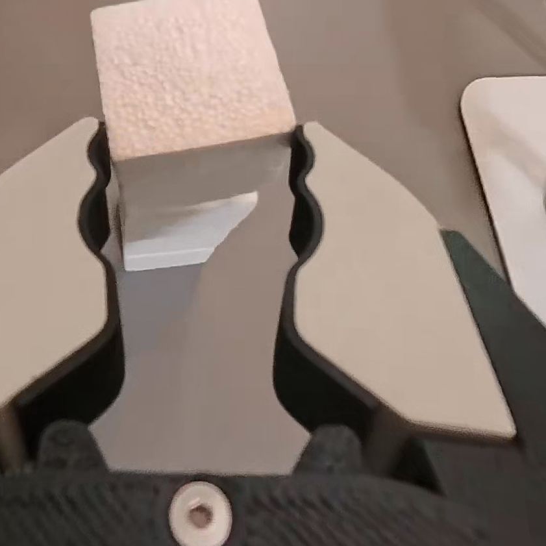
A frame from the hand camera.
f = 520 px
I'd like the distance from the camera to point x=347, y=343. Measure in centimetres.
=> Approx. 7.9 cm
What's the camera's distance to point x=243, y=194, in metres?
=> Approx. 0.171 m
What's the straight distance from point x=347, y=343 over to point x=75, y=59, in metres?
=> Approx. 0.321 m
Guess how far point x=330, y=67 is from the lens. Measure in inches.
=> Approx. 14.7 in
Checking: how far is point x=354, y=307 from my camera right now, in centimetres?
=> Approx. 8.3 cm
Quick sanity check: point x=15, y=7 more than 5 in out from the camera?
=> Yes
